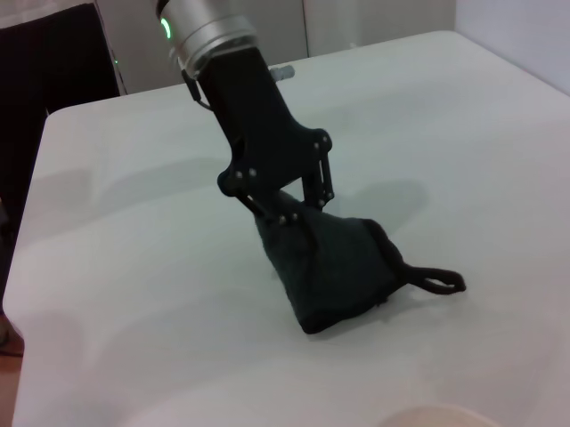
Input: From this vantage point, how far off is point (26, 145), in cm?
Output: 122.1 centimeters.
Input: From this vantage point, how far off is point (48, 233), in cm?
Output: 49.0 centimeters.
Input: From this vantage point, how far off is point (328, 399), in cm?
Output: 33.0 centimeters.
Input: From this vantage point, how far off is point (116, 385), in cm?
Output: 35.2 centimeters.
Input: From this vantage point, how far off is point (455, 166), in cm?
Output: 51.1 centimeters.
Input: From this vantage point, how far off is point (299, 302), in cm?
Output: 36.0 centimeters.
